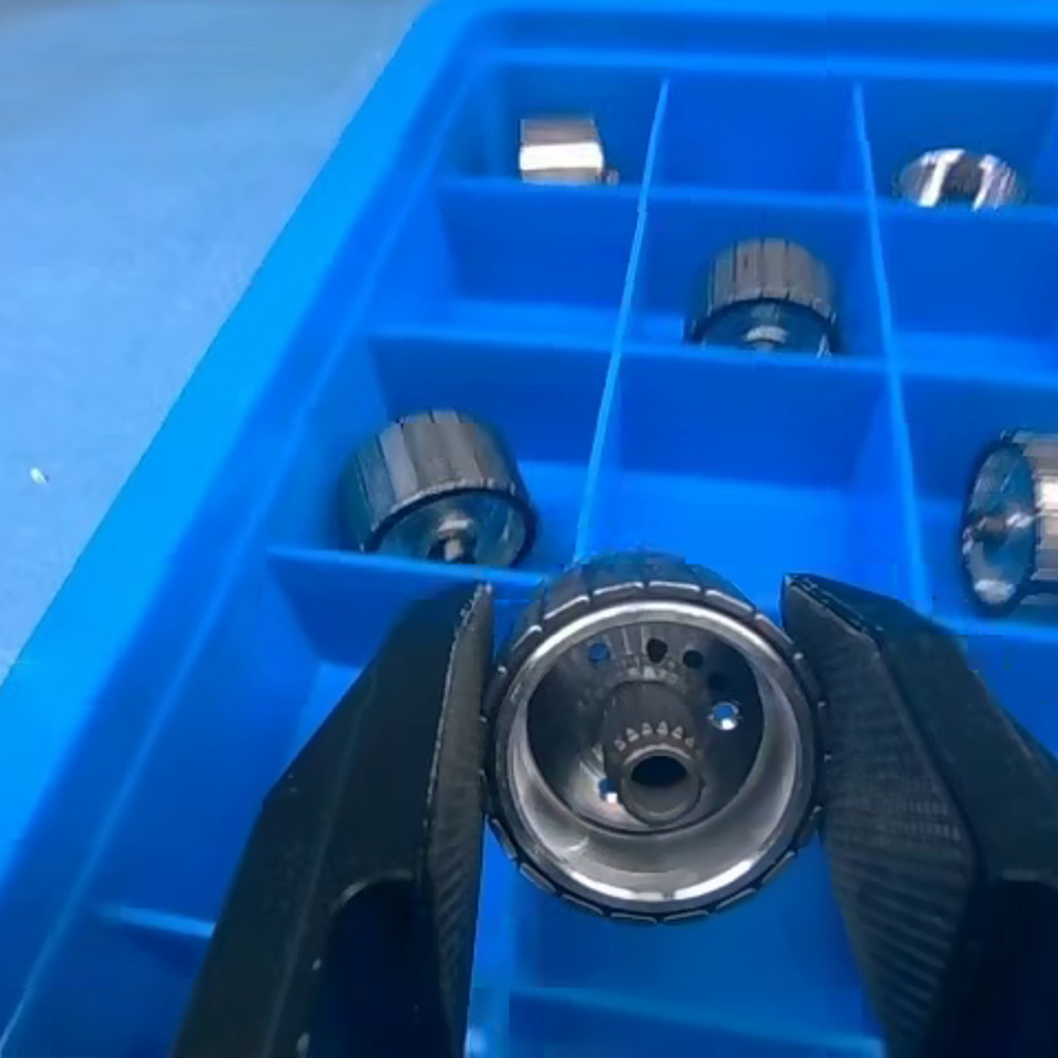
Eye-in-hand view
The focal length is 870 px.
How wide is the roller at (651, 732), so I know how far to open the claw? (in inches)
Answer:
1.3 in
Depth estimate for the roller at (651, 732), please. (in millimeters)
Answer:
87 mm
